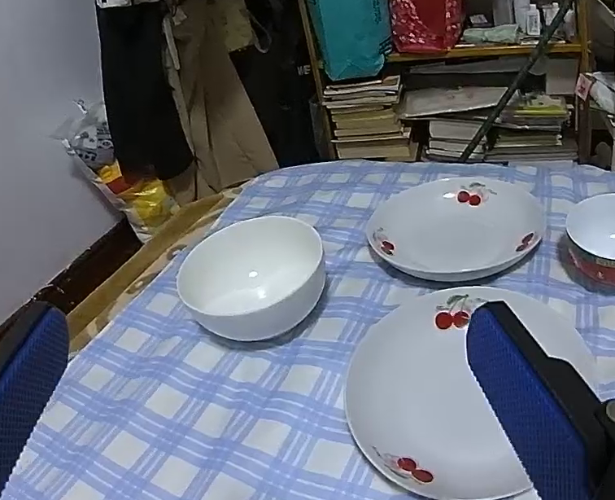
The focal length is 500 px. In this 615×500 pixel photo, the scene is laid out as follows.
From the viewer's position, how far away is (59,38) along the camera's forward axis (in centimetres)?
110.3

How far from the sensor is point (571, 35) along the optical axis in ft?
3.251

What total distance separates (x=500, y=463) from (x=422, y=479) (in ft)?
0.180

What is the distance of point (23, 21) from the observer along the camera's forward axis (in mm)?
1002

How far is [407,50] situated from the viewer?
1098mm

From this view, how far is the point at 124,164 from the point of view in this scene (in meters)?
1.163

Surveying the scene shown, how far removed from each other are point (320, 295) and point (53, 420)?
0.270 metres

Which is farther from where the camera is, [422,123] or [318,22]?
[422,123]

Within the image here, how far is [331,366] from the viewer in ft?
1.334

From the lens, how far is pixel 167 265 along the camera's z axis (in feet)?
1.935

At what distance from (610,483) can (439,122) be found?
122.1cm

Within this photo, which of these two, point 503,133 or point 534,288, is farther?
point 503,133

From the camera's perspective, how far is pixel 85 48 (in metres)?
1.178

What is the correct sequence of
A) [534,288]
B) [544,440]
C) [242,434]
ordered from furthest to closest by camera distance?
1. [534,288]
2. [242,434]
3. [544,440]

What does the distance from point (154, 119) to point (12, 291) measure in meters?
0.572

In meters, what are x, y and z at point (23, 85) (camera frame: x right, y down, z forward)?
(-0.695, -0.382, 1.042)

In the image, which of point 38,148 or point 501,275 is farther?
point 38,148

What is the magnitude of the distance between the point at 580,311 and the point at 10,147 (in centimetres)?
119.2

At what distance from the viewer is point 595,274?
392mm

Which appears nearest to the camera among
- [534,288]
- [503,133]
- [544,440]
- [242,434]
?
[544,440]

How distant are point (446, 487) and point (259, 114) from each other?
1.098 m

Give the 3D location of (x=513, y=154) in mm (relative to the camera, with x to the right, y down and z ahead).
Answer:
(532, -228, 1199)

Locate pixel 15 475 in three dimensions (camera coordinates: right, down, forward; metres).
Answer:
(-0.235, 0.202, 0.341)
